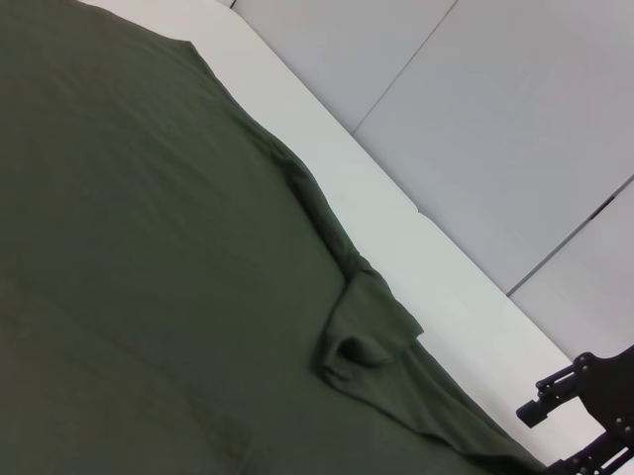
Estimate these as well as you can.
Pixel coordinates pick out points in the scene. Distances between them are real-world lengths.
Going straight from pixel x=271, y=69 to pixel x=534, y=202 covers 47.5 cm.
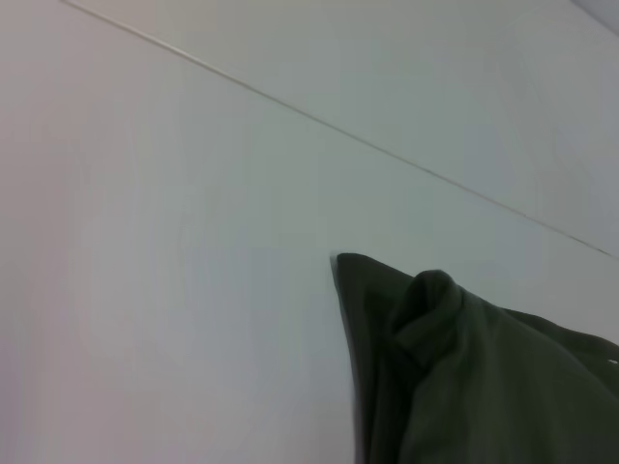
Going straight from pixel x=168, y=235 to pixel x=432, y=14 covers 41.8 cm.
